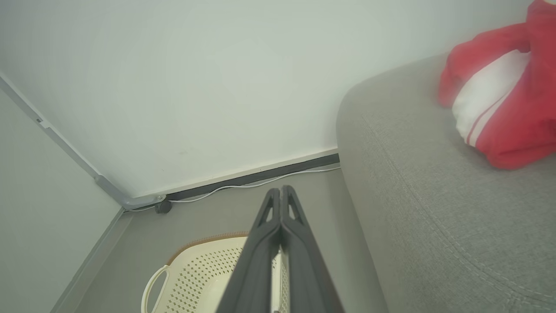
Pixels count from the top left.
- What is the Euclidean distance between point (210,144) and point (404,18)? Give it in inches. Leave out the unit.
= 27.7
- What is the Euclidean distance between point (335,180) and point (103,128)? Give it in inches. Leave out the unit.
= 33.7
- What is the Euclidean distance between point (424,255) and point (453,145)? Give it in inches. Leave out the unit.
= 5.1
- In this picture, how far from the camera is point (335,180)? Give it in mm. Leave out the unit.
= 772
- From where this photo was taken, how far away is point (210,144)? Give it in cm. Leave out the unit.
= 80.2
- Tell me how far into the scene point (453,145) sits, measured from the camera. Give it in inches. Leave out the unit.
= 9.5
